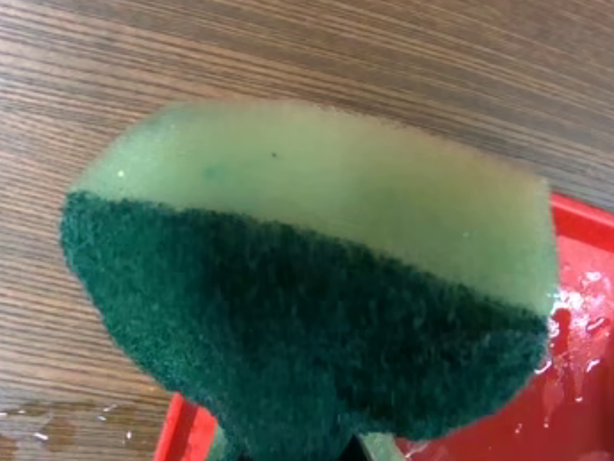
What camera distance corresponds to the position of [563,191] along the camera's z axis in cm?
25.2

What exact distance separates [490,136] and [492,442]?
14.3cm

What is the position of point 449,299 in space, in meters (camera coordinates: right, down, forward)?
(0.018, 0.009, 0.072)

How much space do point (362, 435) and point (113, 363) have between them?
0.164 meters

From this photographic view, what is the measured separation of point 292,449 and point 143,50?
0.534 feet

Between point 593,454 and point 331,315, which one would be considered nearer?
point 331,315

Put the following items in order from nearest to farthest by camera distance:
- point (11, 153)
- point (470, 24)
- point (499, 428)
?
1. point (11, 153)
2. point (470, 24)
3. point (499, 428)

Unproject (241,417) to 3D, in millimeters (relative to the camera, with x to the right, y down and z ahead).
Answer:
(-9, 25, 77)

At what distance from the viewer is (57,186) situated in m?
0.203

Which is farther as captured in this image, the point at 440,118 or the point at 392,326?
the point at 440,118

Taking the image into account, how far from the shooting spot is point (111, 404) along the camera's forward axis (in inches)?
8.78

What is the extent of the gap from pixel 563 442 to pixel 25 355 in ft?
0.814

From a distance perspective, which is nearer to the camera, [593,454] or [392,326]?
[392,326]

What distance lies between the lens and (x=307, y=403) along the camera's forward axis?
7.5 centimetres

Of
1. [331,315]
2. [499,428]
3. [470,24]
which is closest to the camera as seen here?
[331,315]

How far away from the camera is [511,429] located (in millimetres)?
271

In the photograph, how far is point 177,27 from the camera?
201mm

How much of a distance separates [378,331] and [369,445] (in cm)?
2.0

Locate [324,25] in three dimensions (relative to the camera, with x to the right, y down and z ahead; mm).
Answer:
(6, -74, 213)

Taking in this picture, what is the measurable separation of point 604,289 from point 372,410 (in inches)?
8.98

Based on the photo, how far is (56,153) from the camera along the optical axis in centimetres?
20.0

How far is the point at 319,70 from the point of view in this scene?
216 millimetres

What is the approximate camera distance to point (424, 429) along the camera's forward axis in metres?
0.079
